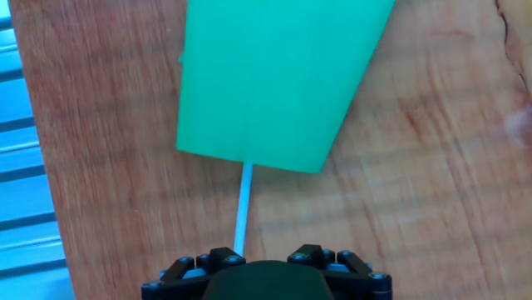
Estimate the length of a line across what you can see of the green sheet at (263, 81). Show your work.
Physical size ≈ 13.1 cm
Edges: (182, 76), (357, 87)
Size in pixels = √((357 − 182)² + (87 − 76)²) = 175 px
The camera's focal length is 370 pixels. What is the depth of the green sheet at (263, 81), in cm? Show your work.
Depth = focal length × physical size ÷ size in pixels = 370 × 13.1 ÷ 175 = 27.7 cm
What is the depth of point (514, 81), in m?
0.30
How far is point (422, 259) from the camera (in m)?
0.31
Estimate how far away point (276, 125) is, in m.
0.28
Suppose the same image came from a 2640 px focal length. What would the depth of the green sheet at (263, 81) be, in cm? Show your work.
Depth = focal length × physical size ÷ size in pixels = 2640 × 13.1 ÷ 175 = 197.6 cm
